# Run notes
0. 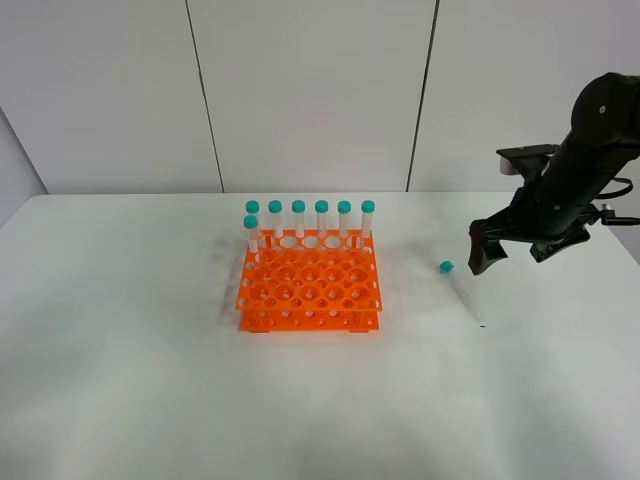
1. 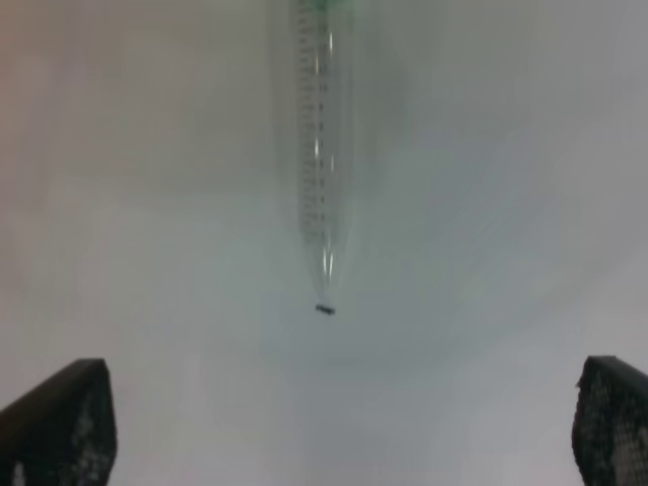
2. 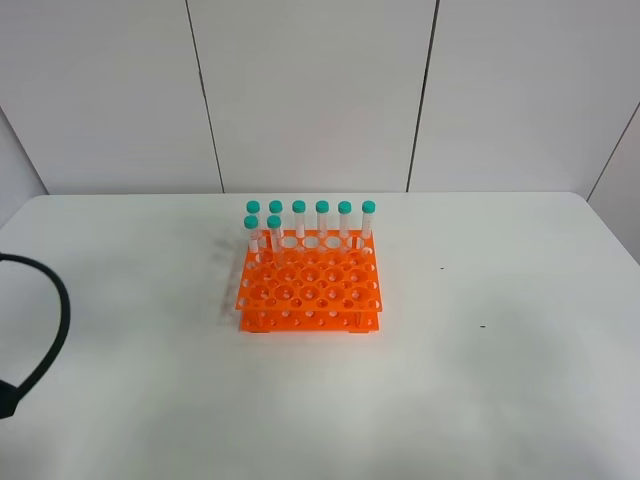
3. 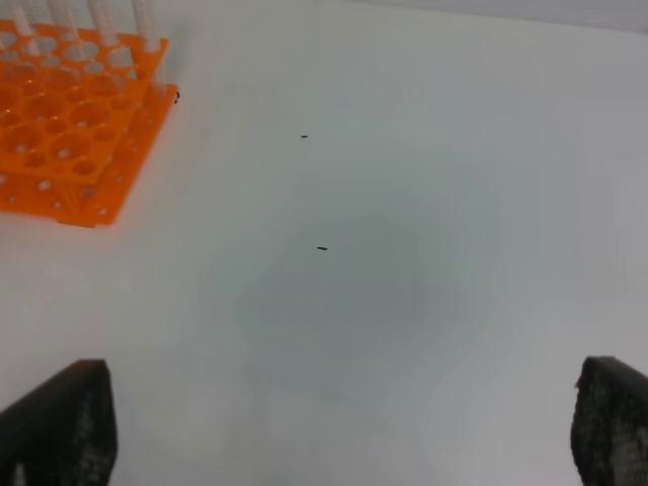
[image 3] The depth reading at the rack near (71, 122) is 18.5 inches.
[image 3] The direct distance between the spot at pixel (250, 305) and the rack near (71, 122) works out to 7.7 inches.
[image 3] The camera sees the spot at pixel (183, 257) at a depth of 18.1 inches.
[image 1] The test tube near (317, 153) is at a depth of 9.1 inches.
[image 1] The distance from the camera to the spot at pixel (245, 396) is 9.7 inches.
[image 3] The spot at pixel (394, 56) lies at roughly 24.9 inches from the camera.
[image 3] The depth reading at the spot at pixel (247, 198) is 19.7 inches.
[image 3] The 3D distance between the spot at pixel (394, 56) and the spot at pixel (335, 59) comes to 2.4 inches.
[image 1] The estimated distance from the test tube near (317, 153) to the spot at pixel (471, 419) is 4.7 inches.
